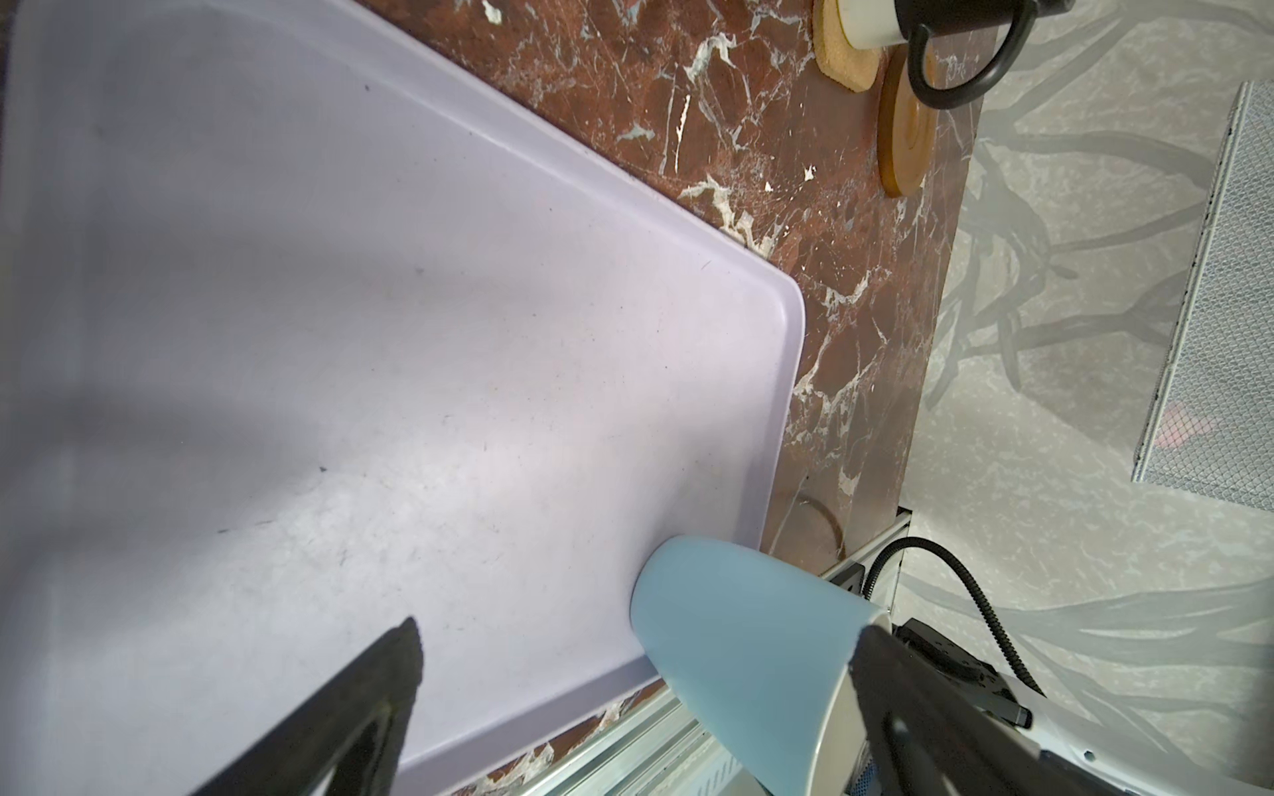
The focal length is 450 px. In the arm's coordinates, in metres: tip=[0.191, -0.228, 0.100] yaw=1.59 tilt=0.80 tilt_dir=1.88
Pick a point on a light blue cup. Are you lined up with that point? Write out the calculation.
Light blue cup: at (745, 628)
Where the gripper would land if it went straight down: (447, 504)
Gap right in the picture ≈ 0.091 m
Gap up in the picture ≈ -0.063 m
Picture right, in the arm's axes = (cos(yaw), sin(yaw)) = (cos(1.59), sin(1.59)) = (-0.019, 1.000)
Picture up, in the arm's axes = (-sin(yaw), cos(yaw)) = (-1.000, -0.019)
Move = gap right * picture right + gap up * picture up = 0.091 * (-0.019, 1.000) + (-0.063) * (-1.000, -0.019) = (0.061, 0.092) m
Target = tip + move = (0.191, -0.228) + (0.061, 0.092) = (0.252, -0.136) m
Length of the move = sqrt(0.061^2 + 0.092^2) = 0.110 m
Lined up (within 0.02 m)? 0.110 >= 0.02, so no
